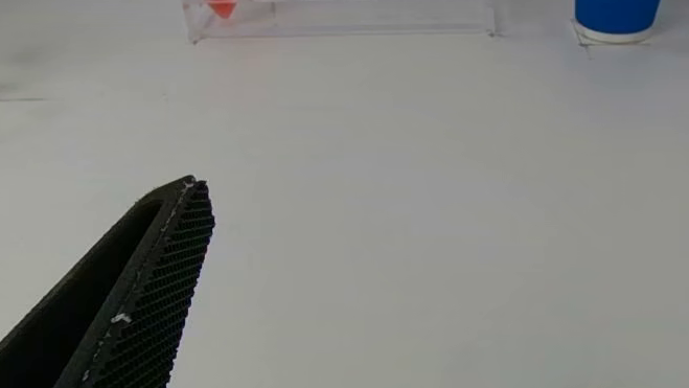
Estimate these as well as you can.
In this image, the depth of the surface at x=440, y=51 is roughly 50.0 cm.
Measured in 3D, the distance from the surface at x=229, y=134 to the surface at x=440, y=51 is 17.2 cm.
The direct distance between the surface at x=185, y=384 and the surface at x=621, y=374 works out to 17.2 cm.
The surface at x=349, y=246 lies at a distance from the surface at x=224, y=313 of about 6.8 cm.
Of the two, the surface at x=224, y=313 and the surface at x=621, y=374, the farther is the surface at x=224, y=313.
